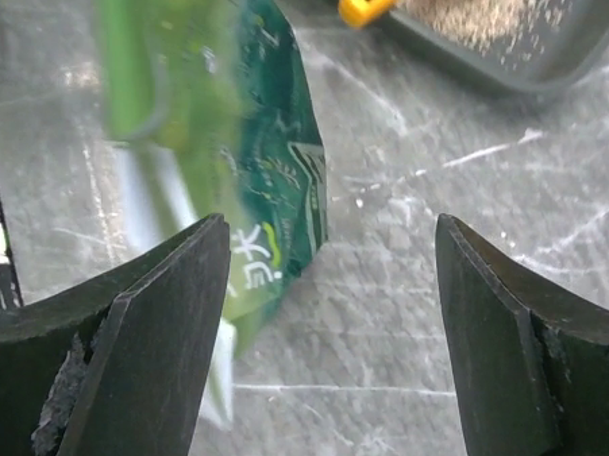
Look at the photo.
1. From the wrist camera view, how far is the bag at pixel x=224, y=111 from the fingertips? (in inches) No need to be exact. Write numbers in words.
five inches
